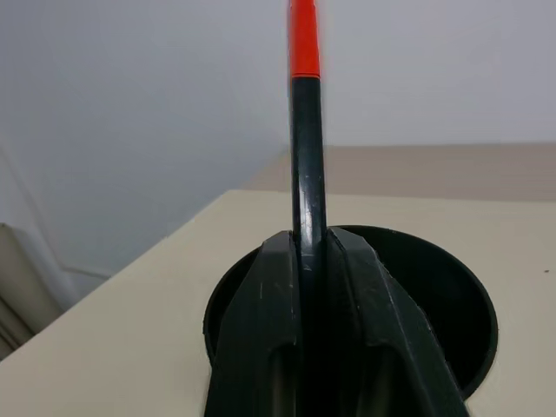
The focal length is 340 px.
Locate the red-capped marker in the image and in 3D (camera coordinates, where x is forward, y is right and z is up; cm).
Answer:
(307, 130), at (10.1, 0.8, 2.3)

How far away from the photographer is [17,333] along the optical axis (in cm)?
96.6

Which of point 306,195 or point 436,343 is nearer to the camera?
point 436,343

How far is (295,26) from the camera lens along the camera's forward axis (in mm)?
111

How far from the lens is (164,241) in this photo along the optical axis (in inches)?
16.57

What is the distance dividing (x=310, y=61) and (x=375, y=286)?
0.074m

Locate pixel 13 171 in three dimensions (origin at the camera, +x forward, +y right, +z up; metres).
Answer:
(0.953, -0.753, 0.109)

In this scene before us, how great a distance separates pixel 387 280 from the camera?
68 mm

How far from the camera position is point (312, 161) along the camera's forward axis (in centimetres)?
9.9

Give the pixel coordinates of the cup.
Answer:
(451, 312)

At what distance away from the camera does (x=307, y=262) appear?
0.089 meters

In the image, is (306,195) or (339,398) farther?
(306,195)

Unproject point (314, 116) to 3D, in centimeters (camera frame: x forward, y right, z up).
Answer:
(10.2, 1.0, 2.8)

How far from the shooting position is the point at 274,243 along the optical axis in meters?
0.084

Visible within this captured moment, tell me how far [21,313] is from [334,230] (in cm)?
120.6

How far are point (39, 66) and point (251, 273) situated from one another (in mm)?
966

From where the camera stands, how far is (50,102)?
2.653ft
